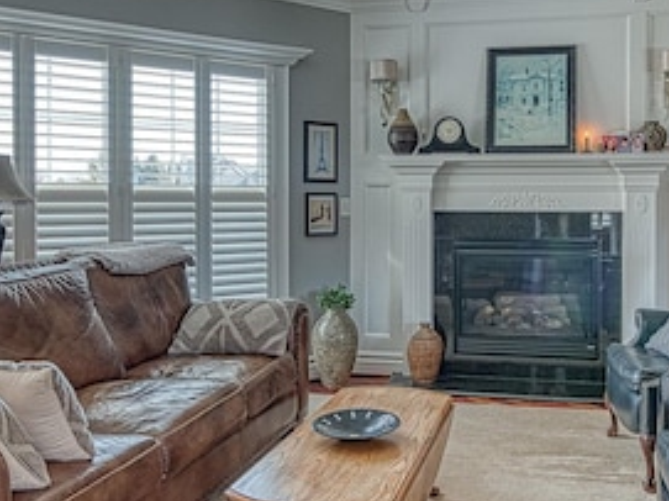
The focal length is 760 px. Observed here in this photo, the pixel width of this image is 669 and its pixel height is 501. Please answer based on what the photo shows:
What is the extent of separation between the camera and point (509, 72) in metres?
5.09

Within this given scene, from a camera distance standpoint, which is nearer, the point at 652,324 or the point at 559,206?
the point at 652,324

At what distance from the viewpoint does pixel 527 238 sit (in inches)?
200

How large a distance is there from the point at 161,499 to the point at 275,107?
3.12 meters

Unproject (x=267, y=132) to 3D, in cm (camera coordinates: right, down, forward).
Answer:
(-44, -81, 517)

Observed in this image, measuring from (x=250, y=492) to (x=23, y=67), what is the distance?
3054mm

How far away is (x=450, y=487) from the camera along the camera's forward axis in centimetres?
336

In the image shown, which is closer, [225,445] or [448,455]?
[225,445]

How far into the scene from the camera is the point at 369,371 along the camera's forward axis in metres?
5.44

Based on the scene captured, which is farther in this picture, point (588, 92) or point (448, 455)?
point (588, 92)

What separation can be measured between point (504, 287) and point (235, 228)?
1863mm

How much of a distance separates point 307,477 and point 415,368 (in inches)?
112

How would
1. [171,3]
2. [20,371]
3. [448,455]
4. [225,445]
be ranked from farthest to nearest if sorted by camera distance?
[171,3], [448,455], [225,445], [20,371]

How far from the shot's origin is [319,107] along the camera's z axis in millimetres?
5328

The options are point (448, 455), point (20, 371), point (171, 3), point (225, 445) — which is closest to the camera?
point (20, 371)

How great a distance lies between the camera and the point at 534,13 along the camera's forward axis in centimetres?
504

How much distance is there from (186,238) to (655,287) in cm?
302

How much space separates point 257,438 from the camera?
3.46m

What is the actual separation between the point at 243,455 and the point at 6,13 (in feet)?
8.86

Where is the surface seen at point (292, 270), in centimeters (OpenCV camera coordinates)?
(-27, 12, 530)

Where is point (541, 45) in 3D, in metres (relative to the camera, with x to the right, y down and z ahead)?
(1.43, -1.41, 5.03)

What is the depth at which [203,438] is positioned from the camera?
289cm

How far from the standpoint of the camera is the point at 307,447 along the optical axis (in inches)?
102
